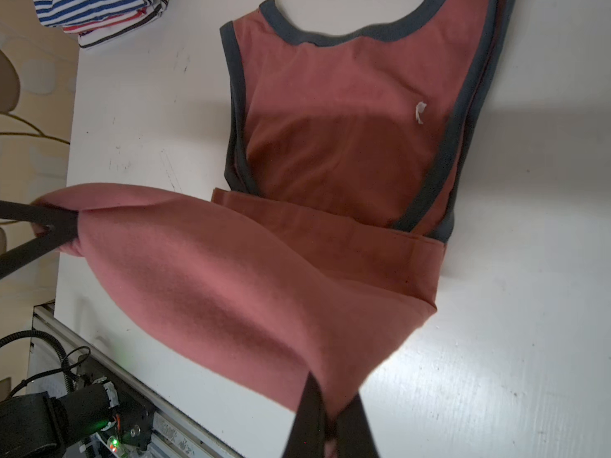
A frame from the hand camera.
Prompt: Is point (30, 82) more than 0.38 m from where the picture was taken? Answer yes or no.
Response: yes

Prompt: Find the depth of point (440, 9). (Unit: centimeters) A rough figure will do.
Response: 22 cm

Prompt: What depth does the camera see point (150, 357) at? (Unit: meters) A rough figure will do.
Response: 0.43 m

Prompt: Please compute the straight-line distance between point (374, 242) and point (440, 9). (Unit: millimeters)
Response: 191 mm

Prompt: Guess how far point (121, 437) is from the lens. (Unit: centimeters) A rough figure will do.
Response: 44 cm

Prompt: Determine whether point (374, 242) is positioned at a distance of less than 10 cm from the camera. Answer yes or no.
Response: no

